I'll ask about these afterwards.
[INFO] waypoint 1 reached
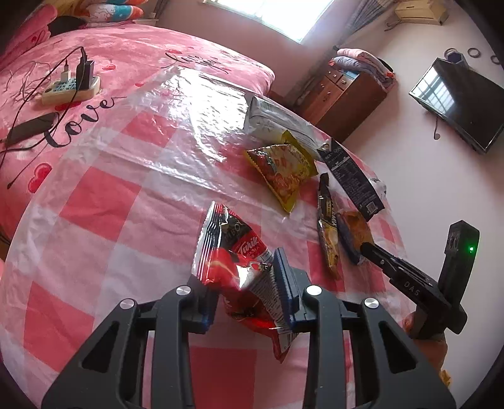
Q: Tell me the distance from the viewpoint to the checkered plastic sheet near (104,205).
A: 4.6 inches.
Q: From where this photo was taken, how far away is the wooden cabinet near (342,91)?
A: 47.2 inches.
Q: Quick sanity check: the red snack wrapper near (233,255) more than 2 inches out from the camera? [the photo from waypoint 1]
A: Yes.
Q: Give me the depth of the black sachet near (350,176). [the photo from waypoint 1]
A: 9.7 inches.
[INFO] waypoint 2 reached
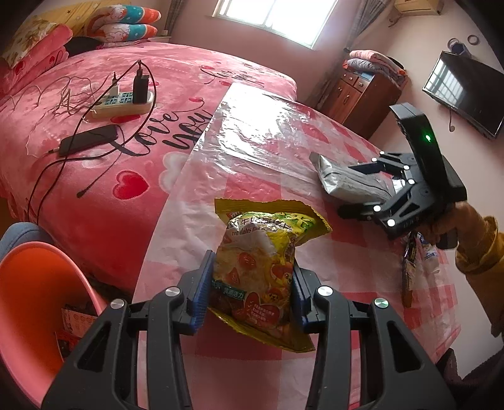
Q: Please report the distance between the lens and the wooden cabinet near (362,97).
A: 47.2 inches.
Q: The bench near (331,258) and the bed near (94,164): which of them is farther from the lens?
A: The bed.
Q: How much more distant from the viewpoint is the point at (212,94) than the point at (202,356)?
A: 17.6 inches.
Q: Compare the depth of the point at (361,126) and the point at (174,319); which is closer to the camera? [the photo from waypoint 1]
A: The point at (174,319).
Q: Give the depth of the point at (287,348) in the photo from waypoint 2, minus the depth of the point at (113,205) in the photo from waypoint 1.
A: -1.9 inches.
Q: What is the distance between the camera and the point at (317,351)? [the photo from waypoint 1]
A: 1.7 inches.
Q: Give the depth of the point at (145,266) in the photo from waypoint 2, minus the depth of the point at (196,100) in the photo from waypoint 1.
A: -5.7 inches.
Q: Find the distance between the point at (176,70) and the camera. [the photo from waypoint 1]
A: 11.8 inches.
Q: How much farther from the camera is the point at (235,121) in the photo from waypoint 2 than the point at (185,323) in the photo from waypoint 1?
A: 7.9 inches.
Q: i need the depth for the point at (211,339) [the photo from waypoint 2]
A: 3.7 inches.
